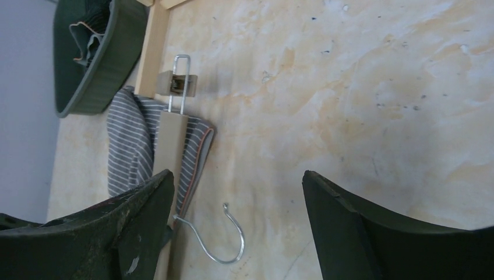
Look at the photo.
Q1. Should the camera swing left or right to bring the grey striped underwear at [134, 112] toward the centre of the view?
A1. left

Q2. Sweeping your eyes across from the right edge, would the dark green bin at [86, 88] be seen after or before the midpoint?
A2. after

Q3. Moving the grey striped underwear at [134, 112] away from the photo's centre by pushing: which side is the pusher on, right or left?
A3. right

